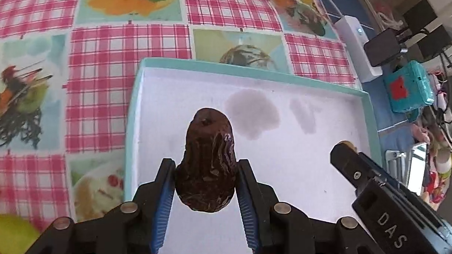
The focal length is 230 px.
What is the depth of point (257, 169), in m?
0.205
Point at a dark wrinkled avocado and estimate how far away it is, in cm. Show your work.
Location: (205, 172)
Endpoints: (183, 157), (236, 163)
Size in the image = sqrt((236 - 183)**2 + (163 - 157)**2) = 53 px
Real size ~ 2.5 cm
Depth = focal length * real size / size in the image = 230 * 2.5 / 53 = 10.8 cm
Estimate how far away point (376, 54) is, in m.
0.274
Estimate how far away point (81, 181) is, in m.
0.162
